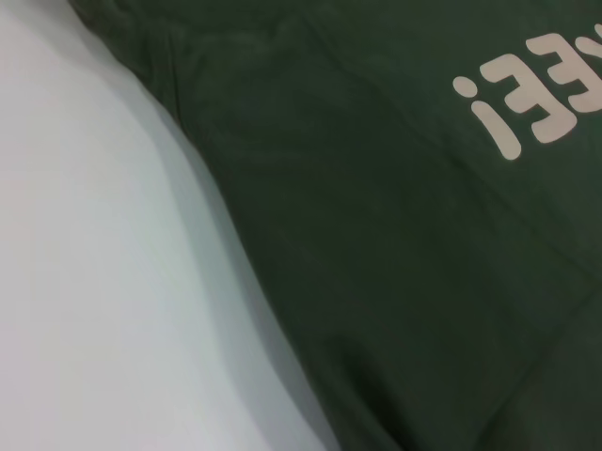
Give me the range from the camera to the shirt near 395,235. Measure in centimeters. -> Approximately 23.5 cm
Of the spot at 513,391 and the spot at 556,225, which is a longer way from the camera? -> The spot at 556,225
What's the depth of the spot at 379,57 in this frame? Measure in centimeters. -> Approximately 28.1 cm
